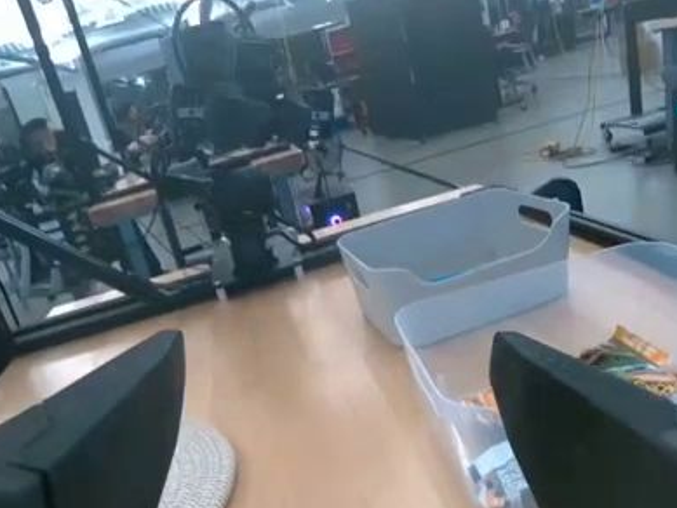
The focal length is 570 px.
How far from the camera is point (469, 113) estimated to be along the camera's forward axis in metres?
5.030

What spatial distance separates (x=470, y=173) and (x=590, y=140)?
0.882 meters

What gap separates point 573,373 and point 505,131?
5.097 m

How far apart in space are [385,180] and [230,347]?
152.38 inches

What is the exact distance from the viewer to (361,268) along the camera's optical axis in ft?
1.677

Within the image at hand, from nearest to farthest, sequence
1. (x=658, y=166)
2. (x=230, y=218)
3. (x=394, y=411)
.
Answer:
(x=394, y=411)
(x=230, y=218)
(x=658, y=166)

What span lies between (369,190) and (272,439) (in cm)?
376.9

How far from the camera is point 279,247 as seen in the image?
79.0 centimetres

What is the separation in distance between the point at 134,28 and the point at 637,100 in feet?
11.740

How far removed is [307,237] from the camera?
32.11 inches

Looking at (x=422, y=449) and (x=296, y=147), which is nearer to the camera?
(x=422, y=449)

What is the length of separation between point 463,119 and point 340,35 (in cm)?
128.6

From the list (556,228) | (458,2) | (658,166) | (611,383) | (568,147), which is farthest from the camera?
(458,2)

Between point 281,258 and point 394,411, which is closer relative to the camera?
point 394,411

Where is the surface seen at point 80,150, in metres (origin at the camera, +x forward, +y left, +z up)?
(2.164, 1.018, 0.410)

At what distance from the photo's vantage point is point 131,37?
12.741 feet

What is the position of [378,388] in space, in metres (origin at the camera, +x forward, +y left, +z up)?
(0.461, -0.032, -0.109)

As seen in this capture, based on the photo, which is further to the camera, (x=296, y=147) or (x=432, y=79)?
(x=432, y=79)

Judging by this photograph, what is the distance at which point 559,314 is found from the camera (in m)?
0.510

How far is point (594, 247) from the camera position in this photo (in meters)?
0.630

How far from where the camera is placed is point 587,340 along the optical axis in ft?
1.512

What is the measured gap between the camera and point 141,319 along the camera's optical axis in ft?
2.420

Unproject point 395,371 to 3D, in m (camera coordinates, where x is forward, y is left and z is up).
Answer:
(0.478, -0.047, -0.099)
